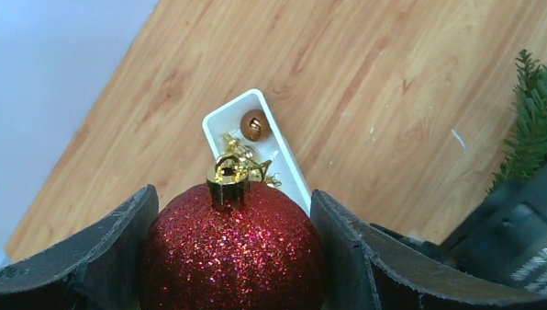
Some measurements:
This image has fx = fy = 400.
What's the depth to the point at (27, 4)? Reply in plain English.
The estimated depth of the point at (27, 4) from the camera is 22.4 in.
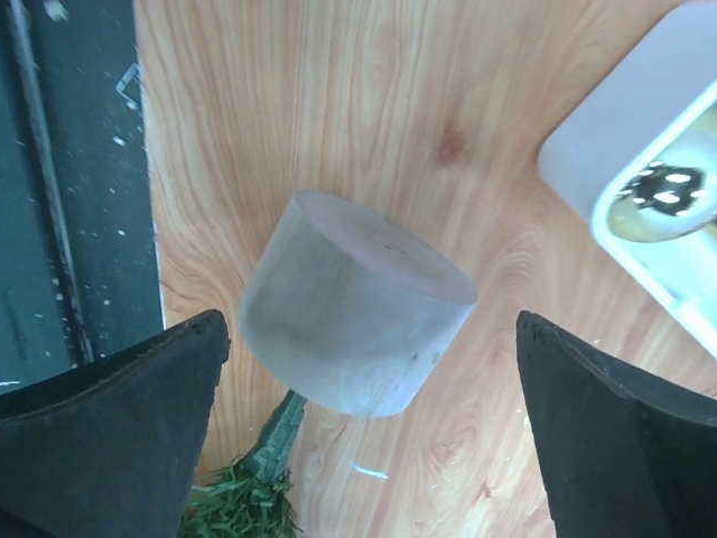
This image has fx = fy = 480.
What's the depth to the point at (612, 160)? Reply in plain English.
The estimated depth of the point at (612, 160) from the camera is 6.0 in.
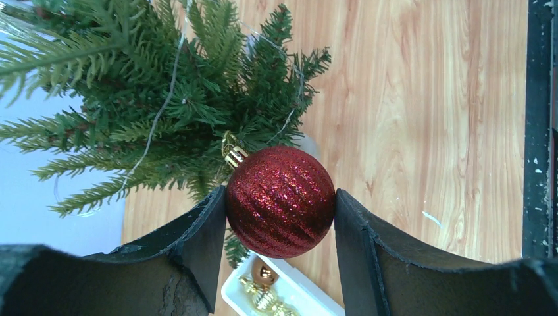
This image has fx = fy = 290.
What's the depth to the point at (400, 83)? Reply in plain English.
The estimated depth of the point at (400, 83) from the camera is 17.8 in.
